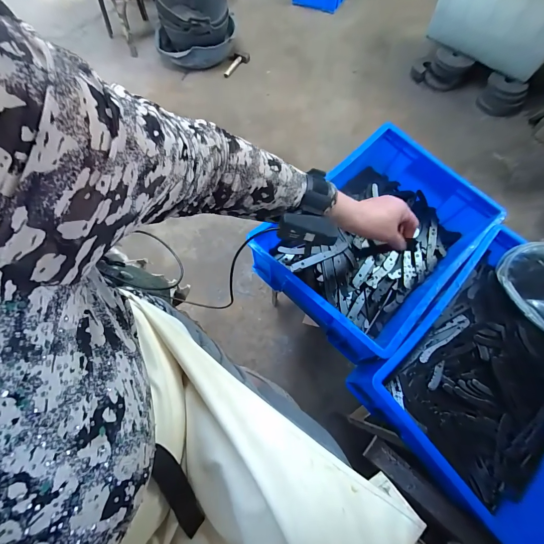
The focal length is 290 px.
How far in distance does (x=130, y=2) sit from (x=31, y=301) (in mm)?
2477

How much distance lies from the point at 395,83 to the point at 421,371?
1925 mm

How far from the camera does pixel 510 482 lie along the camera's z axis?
44.8cm

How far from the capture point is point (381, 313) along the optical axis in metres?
0.54

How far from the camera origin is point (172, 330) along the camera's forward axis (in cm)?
35.2

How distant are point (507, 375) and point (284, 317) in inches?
31.74

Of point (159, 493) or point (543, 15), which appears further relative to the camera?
point (543, 15)

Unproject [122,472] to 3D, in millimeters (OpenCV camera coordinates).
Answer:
(-87, 116, 167)

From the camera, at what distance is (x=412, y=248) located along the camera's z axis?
1.509 feet

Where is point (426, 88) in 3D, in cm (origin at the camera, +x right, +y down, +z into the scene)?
(99.2, -117.7, 184.0)

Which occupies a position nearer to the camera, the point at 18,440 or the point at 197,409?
the point at 18,440

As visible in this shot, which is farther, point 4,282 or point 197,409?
point 197,409

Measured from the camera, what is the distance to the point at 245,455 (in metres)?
0.31

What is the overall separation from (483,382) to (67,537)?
23.70 inches

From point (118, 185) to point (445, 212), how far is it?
674mm

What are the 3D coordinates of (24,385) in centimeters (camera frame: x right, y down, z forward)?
(-11.3, 5.2, 13.0)

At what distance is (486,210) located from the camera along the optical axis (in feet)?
1.89

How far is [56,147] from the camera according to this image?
0.13 m

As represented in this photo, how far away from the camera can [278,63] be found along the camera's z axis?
1803 millimetres

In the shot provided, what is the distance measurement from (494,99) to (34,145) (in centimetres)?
234.5

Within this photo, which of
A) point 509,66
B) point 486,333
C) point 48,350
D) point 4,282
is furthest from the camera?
point 509,66

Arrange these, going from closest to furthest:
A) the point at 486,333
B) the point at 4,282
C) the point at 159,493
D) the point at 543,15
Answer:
the point at 4,282 < the point at 159,493 < the point at 486,333 < the point at 543,15

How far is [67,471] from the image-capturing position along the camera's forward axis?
0.478 feet
